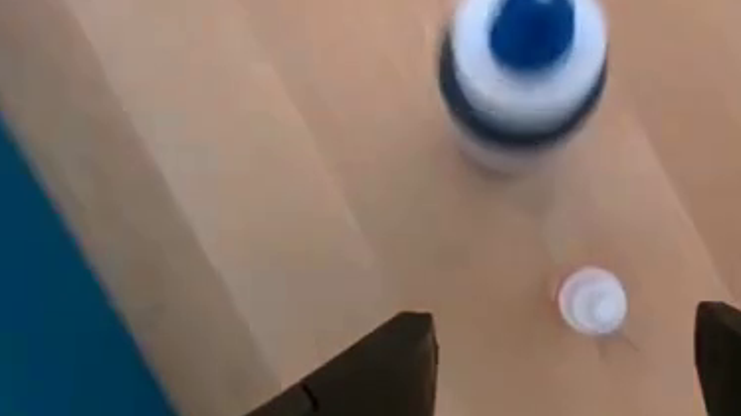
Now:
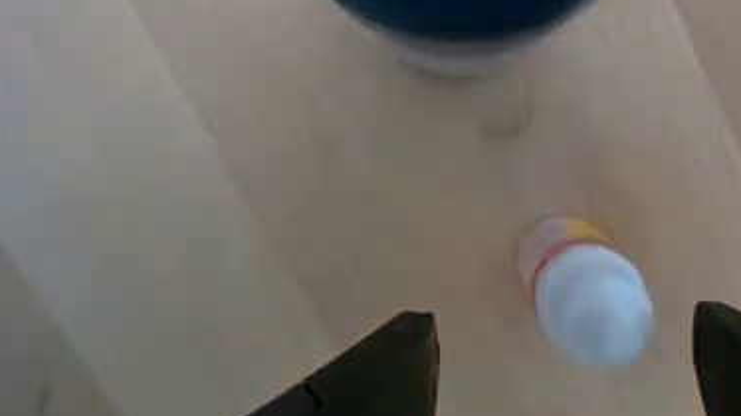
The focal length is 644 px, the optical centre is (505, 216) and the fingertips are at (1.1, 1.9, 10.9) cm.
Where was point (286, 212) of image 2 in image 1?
[396, 260]
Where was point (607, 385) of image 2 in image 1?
[616, 384]
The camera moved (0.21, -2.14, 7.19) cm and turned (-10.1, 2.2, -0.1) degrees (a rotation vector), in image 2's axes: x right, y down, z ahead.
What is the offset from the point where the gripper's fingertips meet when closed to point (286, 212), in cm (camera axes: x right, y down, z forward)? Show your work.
Match in image 1: (396, 260)
Lens distortion: small
Corrected for the turn = (396, 260) rotated by (10.1, -2.2, 0.1) degrees = (370, 146)
Disparity in x = 370 − 286 = 84 px
Pixels from centre = 370 − 505 = -135 px
Depth = (focal length × move right − pixels from centre × move ahead) ÷ disparity = (644 × 0.21 − (-135) × 7.19) ÷ 84 = (135.24 − (-970.65)) ÷ 84 = 1105.89 ÷ 84 = 13.2 cm
Right of the camera = (x − centre x) × depth ÷ focal length = (286 − 505) × 13.2 ÷ 644 = -4.5 cm
Down from the camera = (y − centre y) × depth ÷ focal length = (212 − 216) × 13.2 ÷ 644 = -0.1 cm
From the fingertips = (right, down, depth) − fingertips = (-4.5, -0.1, 13.2) − (1.1, 1.9, 10.9) = (-5.6, -2.0, 2.3) cm
Between the fingers? no
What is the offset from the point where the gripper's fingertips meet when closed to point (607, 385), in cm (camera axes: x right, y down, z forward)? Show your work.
Match in image 1: (616, 384)
Lens distortion: small
Corrected for the turn = (616, 384) rotated by (10.1, -2.2, 0.1) degrees = (588, 266)
Disparity in y = 266 − 385 = -119 px
Pixels from centre = 266 − 216 = 50 px
Depth = (focal length × move down − pixels from centre × move ahead) ÷ disparity = (644 × (-2.14) − 50 × 7.19) ÷ (-119) = (-1378.16 − 359.5) ÷ (-119) = -1737.66 ÷ (-119) = 14.6 cm
Right of the camera = (x − centre x) × depth ÷ focal length = (607 − 505) × 14.6 ÷ 644 = 2.3 cm
Down from the camera = (y − centre y) × depth ÷ focal length = (385 − 216) × 14.6 ÷ 644 = 3.8 cm
From the fingertips = (right, down, depth) − fingertips = (2.3, 3.8, 14.6) − (1.1, 1.9, 10.9) = (1.2, 1.9, 3.7) cm
Between the fingers? no
